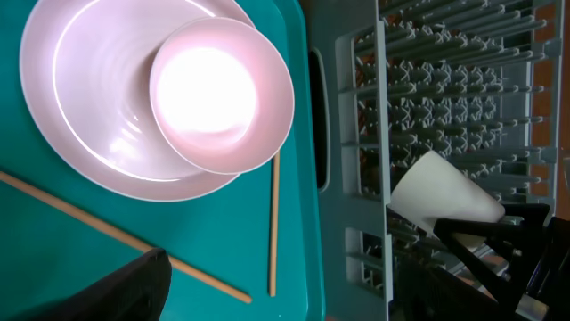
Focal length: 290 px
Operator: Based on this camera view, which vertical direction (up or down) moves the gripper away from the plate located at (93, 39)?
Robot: Down.
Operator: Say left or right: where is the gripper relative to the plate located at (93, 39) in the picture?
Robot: Right.
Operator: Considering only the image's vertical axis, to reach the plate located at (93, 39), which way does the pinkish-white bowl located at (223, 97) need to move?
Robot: Up.
